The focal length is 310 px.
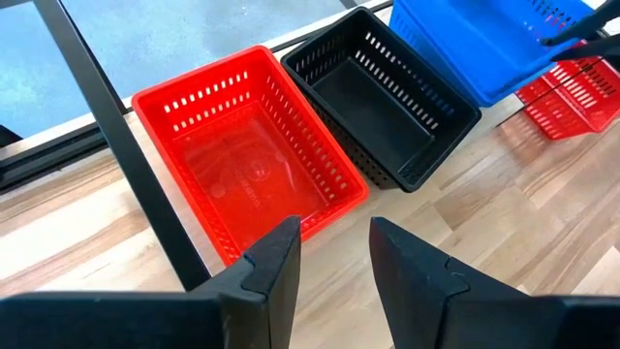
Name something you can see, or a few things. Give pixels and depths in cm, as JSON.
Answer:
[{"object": "red basket", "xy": [246, 154], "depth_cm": 29.1}]

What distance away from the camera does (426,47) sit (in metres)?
0.315

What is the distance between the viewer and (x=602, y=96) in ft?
1.499

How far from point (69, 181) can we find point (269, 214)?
0.206 metres

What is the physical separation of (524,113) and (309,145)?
1.192ft

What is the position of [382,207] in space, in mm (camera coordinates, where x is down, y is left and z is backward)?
(35, -79, -357)

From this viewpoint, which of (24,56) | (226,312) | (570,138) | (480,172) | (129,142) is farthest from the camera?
(24,56)

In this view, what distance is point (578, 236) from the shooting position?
1.290 feet

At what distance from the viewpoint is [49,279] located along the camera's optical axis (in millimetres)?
274

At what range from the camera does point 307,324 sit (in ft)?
0.984

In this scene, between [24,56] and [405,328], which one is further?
[24,56]

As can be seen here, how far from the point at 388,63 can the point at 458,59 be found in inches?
2.66

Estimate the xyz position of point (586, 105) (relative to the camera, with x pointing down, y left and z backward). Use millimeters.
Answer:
(-109, -414, -468)

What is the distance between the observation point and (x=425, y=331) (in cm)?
6.7

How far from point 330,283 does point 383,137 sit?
160 millimetres

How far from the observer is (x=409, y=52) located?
0.994 feet

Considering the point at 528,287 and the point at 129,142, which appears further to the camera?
the point at 528,287

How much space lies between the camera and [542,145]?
435 millimetres
